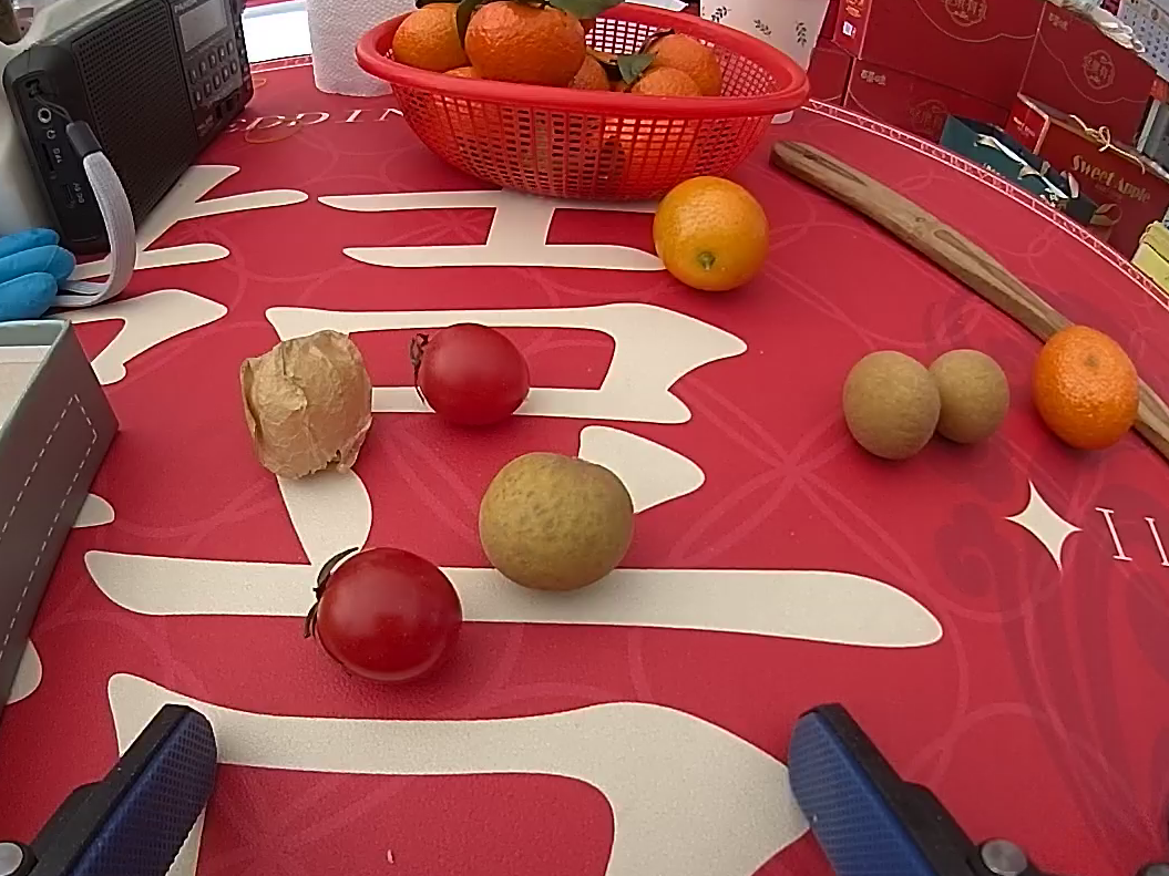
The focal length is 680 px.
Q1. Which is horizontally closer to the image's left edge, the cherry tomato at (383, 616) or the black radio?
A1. The black radio

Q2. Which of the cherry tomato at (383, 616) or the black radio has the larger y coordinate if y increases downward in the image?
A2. The cherry tomato

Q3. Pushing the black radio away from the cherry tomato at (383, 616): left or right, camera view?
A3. Left

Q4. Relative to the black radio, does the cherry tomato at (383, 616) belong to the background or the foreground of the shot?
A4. The foreground

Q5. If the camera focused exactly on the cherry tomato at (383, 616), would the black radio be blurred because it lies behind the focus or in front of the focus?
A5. Behind the focus

